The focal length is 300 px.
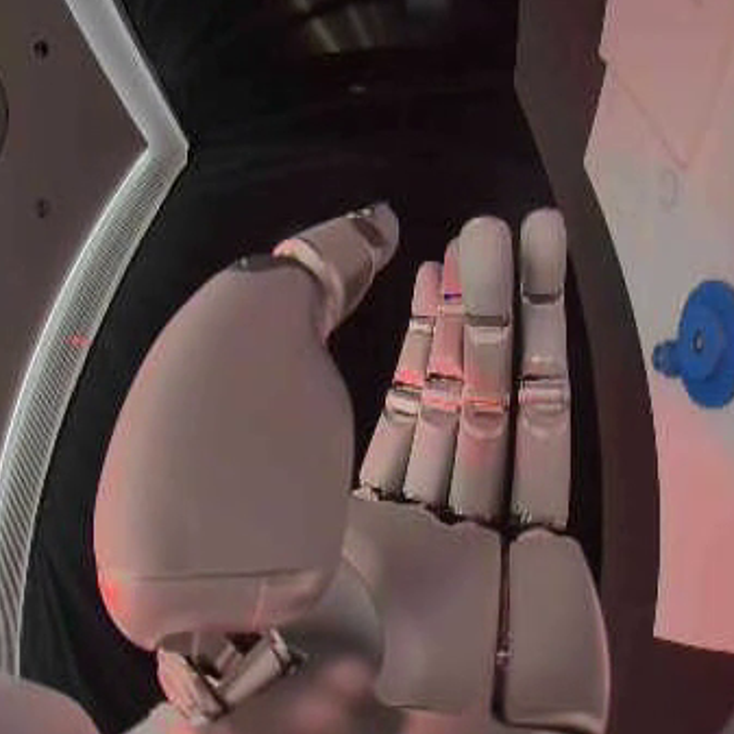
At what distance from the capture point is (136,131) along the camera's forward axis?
1.037 m

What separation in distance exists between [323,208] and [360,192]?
0.112m

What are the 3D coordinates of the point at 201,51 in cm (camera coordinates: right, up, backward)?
(-71.8, 110.3, -85.4)

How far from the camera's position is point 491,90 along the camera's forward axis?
2.193 feet

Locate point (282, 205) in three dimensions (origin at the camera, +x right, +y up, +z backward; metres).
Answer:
(-0.261, 0.399, -0.831)

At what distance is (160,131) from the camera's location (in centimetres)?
112.1

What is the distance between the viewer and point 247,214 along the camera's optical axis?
88.4cm

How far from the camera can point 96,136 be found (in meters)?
0.876

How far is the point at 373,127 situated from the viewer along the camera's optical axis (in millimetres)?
798

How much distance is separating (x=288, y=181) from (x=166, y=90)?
1061 millimetres

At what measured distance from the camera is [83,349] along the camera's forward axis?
0.921m

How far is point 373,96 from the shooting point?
83.8cm

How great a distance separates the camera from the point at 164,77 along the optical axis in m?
0.974

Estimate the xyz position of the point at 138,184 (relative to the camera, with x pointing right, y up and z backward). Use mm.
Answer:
(-1142, 712, -1072)
